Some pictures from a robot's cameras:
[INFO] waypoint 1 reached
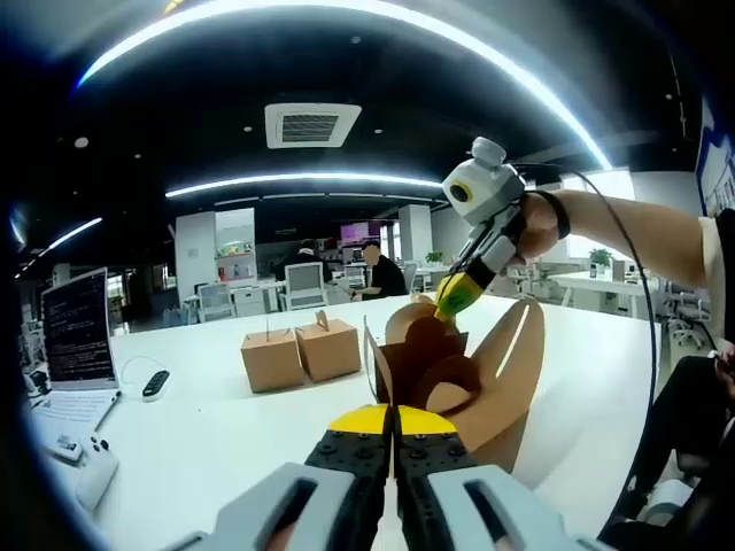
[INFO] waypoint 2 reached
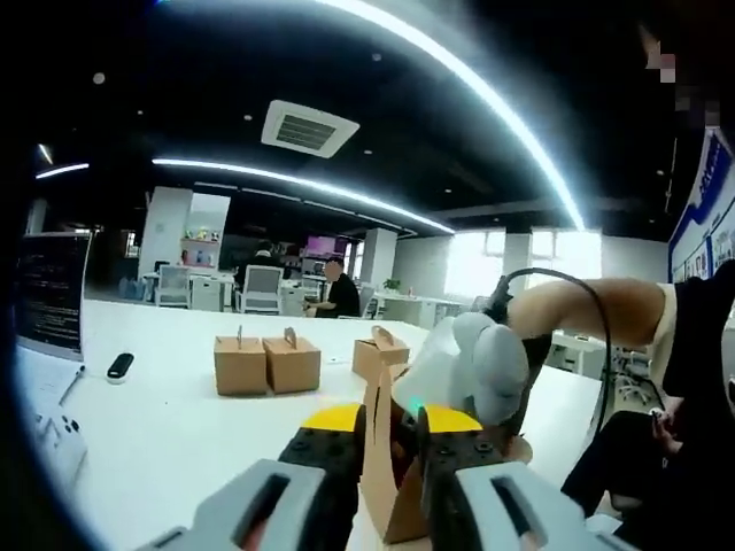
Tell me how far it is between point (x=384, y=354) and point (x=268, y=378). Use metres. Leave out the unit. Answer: 0.25
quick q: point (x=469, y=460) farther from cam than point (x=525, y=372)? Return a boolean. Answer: false
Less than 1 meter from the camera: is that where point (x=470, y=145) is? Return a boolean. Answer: false
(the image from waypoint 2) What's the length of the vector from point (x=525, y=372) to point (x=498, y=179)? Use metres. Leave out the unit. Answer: 3.55
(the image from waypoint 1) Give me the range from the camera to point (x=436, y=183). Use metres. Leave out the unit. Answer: 4.49
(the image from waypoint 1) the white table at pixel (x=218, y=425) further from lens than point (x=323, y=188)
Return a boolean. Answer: false
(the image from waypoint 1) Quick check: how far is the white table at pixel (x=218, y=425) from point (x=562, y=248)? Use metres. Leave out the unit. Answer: 5.17
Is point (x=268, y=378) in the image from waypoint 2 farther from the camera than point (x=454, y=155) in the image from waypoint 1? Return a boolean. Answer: false
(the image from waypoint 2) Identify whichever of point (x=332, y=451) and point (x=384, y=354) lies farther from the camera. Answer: point (x=384, y=354)
